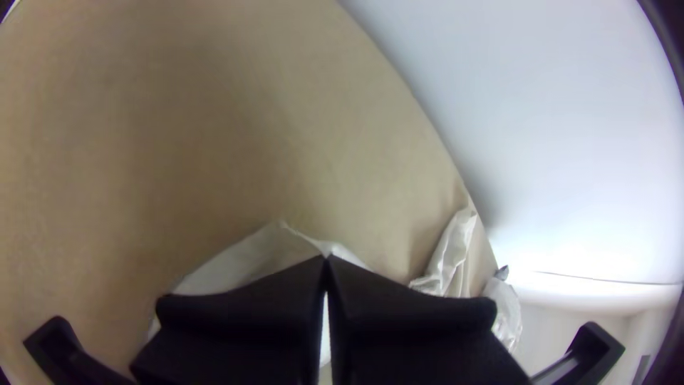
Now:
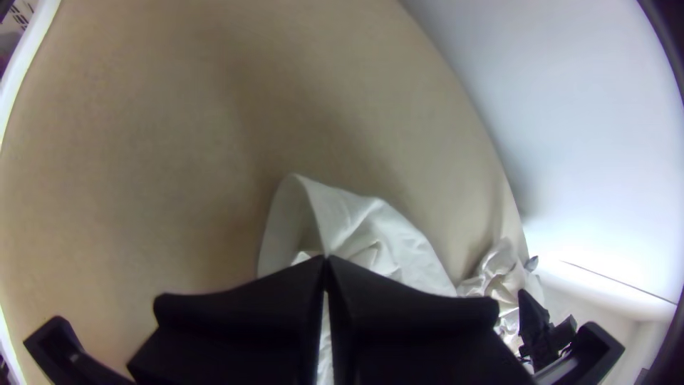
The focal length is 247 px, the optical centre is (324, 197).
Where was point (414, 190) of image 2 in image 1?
[312, 142]
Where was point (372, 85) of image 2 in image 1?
[257, 29]
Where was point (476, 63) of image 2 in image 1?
[407, 46]
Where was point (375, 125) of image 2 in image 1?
[257, 64]
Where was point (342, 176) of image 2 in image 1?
[211, 107]
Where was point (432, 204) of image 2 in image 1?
[344, 166]
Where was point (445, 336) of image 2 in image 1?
on the gripper
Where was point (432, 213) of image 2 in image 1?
[344, 177]
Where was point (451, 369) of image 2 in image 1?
on the gripper
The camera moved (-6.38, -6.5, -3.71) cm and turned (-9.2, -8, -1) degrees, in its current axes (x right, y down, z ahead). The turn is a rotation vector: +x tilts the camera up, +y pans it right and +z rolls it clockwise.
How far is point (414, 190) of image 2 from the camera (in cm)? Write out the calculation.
Match in image 1: (312, 142)
Lens distortion: small
Corrected for the turn = (312, 142) rotated by (9.2, 8, 1) degrees = (348, 98)
Shift in y = 98 - 190 = -92 px
Pixels from centre = 98 - 197 = -99 px
Depth = (focal length * move down - pixels from centre * move ahead) / shift = (247 * (-6.5) - (-99) * (-3.71)) / (-92) = (-1605.5 - 367.29) / (-92) = -1972.79 / (-92) = 21.4 cm
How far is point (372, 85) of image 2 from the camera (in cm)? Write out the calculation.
Match in image 1: (257, 29)
Lens distortion: too large to triangulate
Estimated depth ≈ 16.9 cm
